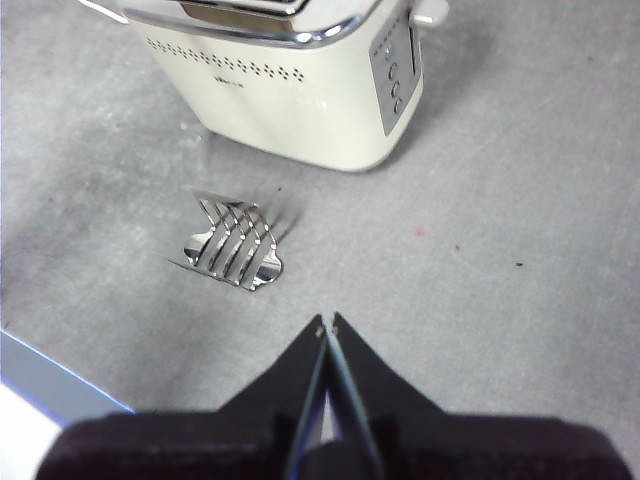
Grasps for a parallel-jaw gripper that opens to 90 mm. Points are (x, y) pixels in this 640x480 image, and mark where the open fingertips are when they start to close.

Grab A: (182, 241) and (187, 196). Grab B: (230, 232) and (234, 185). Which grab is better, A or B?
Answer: B

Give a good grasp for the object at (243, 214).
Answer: [[223, 221], [241, 195]]

